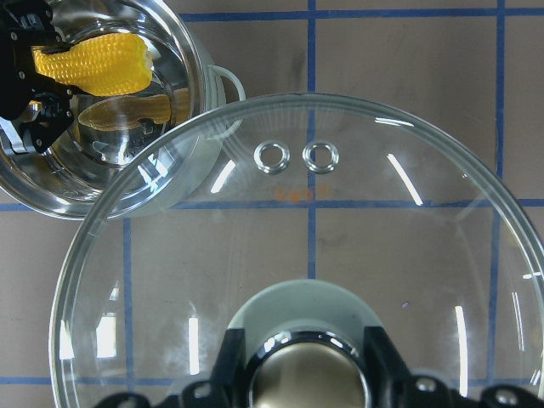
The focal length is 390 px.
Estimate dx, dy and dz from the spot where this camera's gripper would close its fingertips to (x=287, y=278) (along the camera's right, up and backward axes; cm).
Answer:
(0.2, -3.7, -33.5)

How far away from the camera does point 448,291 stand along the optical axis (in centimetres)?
46.5

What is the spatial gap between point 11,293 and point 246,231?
0.345 m

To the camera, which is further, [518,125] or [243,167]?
[518,125]

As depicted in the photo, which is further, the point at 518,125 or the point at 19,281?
the point at 19,281

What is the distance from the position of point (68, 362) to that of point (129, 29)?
1.176 feet

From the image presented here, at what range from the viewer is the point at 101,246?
20.1 cm

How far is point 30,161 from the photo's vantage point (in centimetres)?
40.3

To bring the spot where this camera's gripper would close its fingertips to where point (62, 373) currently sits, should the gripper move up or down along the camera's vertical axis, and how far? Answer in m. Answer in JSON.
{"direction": "down", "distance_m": 0.023}

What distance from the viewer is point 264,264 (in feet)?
1.626

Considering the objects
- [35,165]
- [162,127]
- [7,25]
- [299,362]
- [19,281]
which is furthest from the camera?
[19,281]

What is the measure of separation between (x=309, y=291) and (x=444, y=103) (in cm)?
42.1

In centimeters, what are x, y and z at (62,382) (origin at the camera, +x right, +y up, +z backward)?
(-10.4, -8.7, -18.9)

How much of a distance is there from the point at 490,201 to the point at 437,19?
382 mm

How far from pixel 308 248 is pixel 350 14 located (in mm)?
297

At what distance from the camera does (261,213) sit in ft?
1.395

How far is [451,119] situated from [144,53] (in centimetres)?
36.5

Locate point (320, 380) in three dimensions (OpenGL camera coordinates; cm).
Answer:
(1.4, -5.7, -12.6)

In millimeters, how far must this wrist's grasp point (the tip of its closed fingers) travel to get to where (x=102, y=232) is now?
115

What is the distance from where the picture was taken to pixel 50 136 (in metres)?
0.318

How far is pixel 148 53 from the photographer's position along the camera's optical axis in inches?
14.00

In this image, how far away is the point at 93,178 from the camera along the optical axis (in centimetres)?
44.9

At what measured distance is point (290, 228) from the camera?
495 mm

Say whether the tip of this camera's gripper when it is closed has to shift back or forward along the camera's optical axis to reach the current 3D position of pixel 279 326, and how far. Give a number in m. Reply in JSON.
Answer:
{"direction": "back", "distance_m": 0.018}

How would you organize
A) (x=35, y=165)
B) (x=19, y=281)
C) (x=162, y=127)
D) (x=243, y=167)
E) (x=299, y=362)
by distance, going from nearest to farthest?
1. (x=299, y=362)
2. (x=243, y=167)
3. (x=35, y=165)
4. (x=162, y=127)
5. (x=19, y=281)

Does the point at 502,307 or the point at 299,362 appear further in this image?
the point at 502,307

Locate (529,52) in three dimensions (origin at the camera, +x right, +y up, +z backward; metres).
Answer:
(0.311, 0.184, -0.482)
